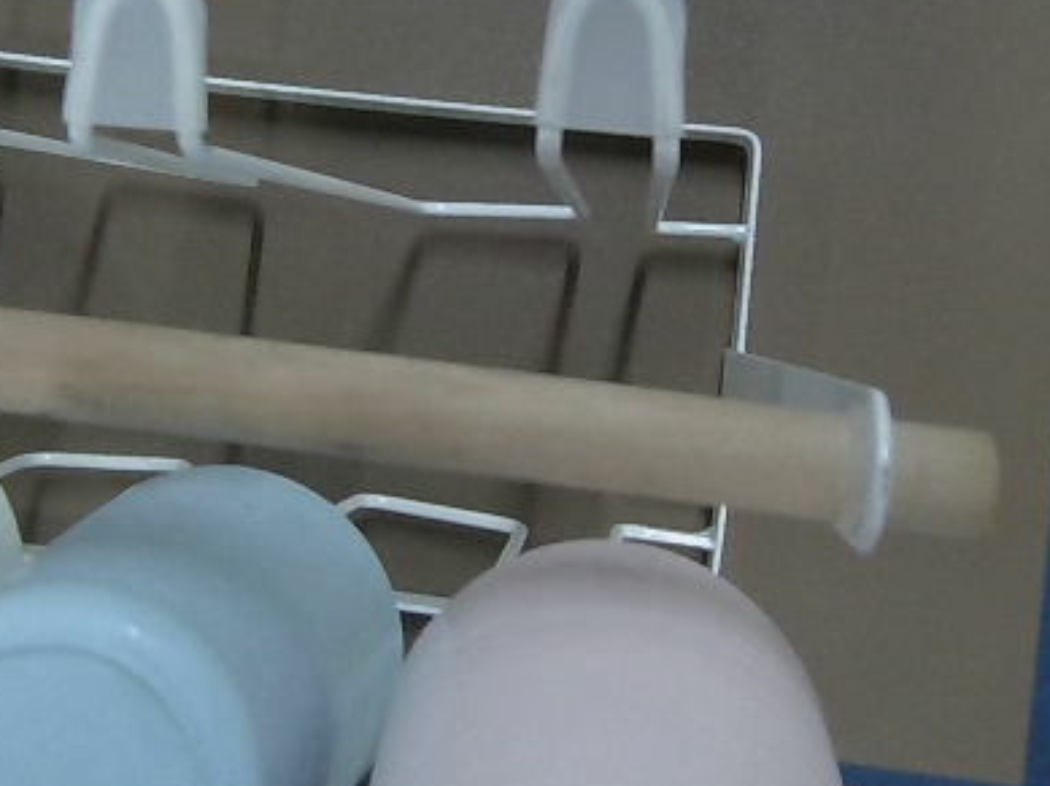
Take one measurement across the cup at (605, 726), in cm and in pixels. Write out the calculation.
Physical size ≈ 5.5 cm
Opposite edges: (390, 726), (821, 726)
Size in pixels = 821 − 390 = 431 px
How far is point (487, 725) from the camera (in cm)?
14.9
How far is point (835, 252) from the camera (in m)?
0.329
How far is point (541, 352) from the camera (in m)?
0.332
